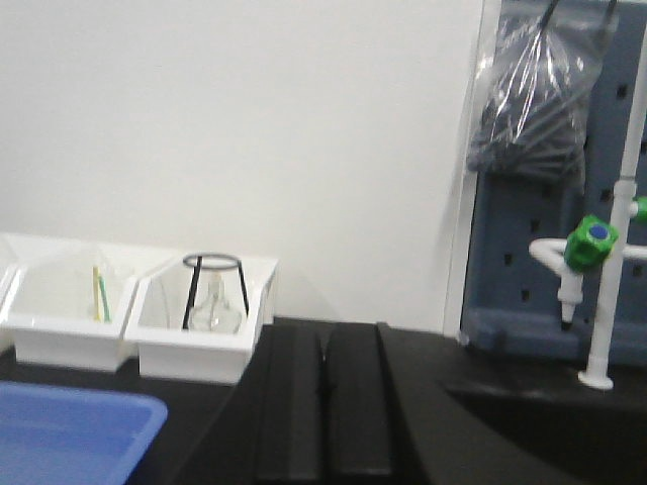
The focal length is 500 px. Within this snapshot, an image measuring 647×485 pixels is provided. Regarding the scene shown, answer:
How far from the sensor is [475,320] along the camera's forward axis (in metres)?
0.790

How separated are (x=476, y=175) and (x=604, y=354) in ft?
1.045

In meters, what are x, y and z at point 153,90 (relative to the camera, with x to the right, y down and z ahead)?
(-0.282, -0.233, 0.849)

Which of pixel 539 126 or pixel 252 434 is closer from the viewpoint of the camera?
pixel 252 434

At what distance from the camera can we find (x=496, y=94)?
2.469 feet

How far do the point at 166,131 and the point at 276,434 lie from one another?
84.4 centimetres

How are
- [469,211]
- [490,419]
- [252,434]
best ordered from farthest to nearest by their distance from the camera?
[469,211] → [490,419] → [252,434]

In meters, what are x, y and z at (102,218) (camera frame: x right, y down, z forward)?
(-0.383, -0.017, 0.886)

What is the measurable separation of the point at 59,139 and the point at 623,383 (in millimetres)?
965

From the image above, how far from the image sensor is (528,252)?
0.815 m

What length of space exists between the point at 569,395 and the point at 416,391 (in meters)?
0.683

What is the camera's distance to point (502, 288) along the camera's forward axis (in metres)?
0.826

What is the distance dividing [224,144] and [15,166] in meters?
0.372

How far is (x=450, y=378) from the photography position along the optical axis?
68.5 cm

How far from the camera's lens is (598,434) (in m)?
0.647

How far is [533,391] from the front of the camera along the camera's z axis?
0.666 meters

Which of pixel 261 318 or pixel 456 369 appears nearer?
pixel 261 318

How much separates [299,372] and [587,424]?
69.0cm

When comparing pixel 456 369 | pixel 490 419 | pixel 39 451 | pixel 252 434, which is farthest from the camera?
pixel 456 369

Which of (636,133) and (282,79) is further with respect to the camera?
(282,79)

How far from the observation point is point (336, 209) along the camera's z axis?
0.857 metres

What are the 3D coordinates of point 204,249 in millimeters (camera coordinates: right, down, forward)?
(-204, 37, 881)

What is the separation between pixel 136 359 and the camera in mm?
668
